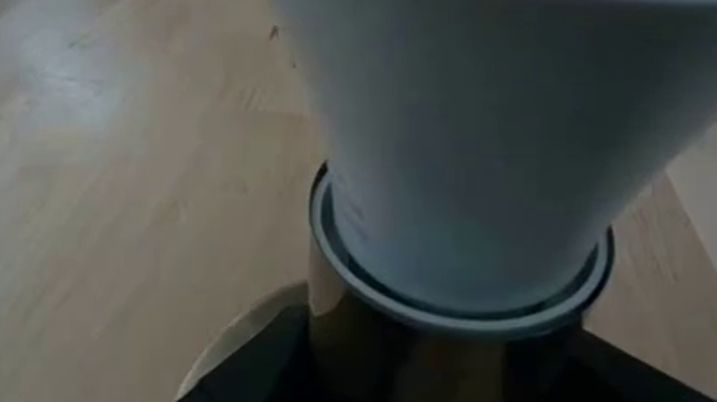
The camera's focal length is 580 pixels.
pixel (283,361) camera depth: 3 inches
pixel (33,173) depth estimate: 8 inches
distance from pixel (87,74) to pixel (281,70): 3 inches
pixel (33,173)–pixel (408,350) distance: 7 inches
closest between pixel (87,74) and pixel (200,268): pixel (200,268)
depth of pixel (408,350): 3 inches
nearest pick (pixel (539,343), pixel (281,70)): pixel (539,343)
